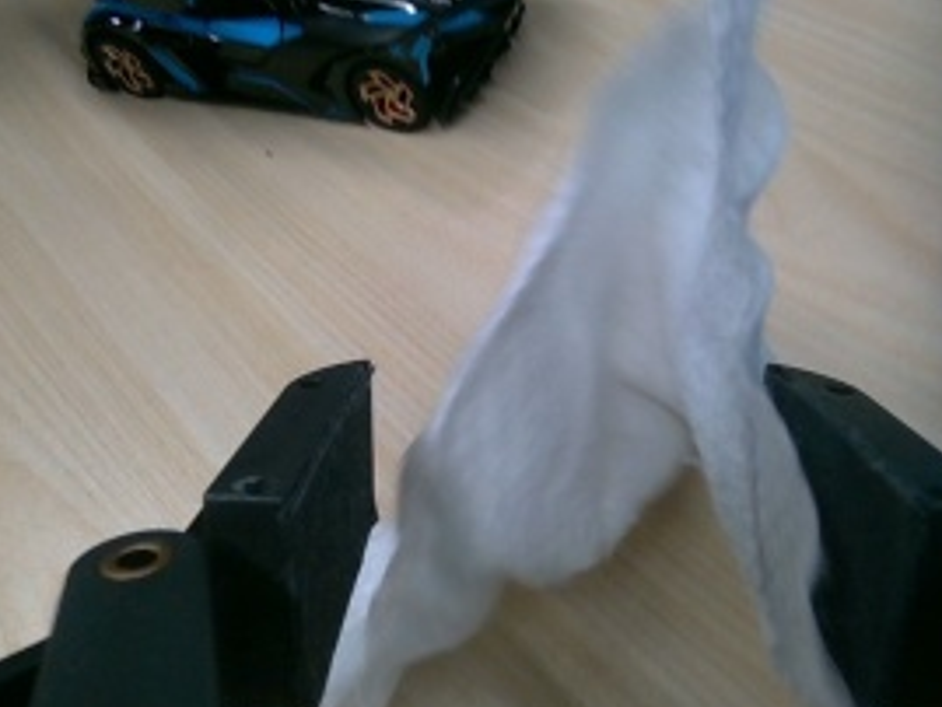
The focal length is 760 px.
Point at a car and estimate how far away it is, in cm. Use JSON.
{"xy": [337, 29], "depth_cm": 19.8}
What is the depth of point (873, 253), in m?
0.166
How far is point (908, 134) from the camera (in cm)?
18.4
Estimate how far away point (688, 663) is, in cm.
12.5
